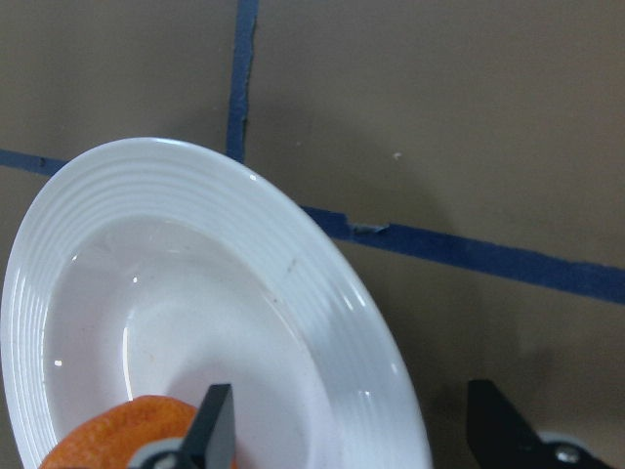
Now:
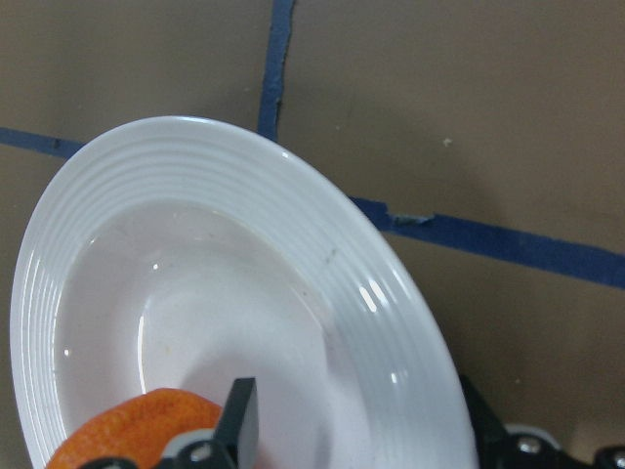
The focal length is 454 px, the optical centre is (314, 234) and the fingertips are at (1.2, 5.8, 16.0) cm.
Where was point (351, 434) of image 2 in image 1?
[323, 434]
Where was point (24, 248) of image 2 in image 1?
[11, 264]
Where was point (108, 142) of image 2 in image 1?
[88, 161]
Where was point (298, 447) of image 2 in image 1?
[277, 448]
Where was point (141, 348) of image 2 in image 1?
[126, 357]
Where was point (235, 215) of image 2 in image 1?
[206, 230]
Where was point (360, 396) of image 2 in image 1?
[326, 397]
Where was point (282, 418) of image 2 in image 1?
[261, 420]
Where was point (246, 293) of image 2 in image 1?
[223, 301]
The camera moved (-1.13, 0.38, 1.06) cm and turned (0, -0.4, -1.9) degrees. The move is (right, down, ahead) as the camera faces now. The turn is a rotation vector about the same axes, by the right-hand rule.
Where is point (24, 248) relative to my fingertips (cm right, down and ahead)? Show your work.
In image 1: (11, 264)
Lens distortion: small
Corrected for the turn = (11, 264) rotated by (0, 0.4, 1.9) degrees = (15, 254)
Shift in x = 15 − 24 = -9 px, too small to triangulate
Depth by eye ≈ 20.6 cm
Right of the camera = (x − centre x) × depth ÷ focal length = (24 − 314) × 20.6 ÷ 454 = -13.2 cm
Down from the camera = (y − centre y) × depth ÷ focal length = (248 − 234) × 20.6 ÷ 454 = 0.6 cm
Offset = (right, down, depth) − fingertips = (-13.2, 0.6, 20.6) − (1.2, 5.8, 16.0) = (-14.4, -5.2, 4.6) cm
Between the fingers? no
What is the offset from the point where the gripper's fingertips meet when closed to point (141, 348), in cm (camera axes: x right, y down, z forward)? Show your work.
In image 1: (126, 357)
Lens distortion: small
Corrected for the turn = (126, 357) rotated by (0, 0.4, 1.9) degrees = (126, 350)
Shift in x = 126 − 141 = -15 px
Pixels from centre = 126 − 314 = -188 px
Depth = (focal length × move right − pixels from centre × move ahead) ÷ shift = (454 × (-1.13) − (-188) × 1.06) ÷ (-15) = (-513.02 − (-199.28)) ÷ (-15) = -313.74 ÷ (-15) = 20.9 cm
Right of the camera = (x − centre x) × depth ÷ focal length = (141 − 314) × 20.9 ÷ 454 = -8.0 cm
Down from the camera = (y − centre y) × depth ÷ focal length = (348 − 234) × 20.9 ÷ 454 = 5.2 cm
Offset = (right, down, depth) − fingertips = (-8.0, 5.2, 20.9) − (1.2, 5.8, 16.0) = (-9.2, -0.6, 4.9) cm
Between the fingers? no
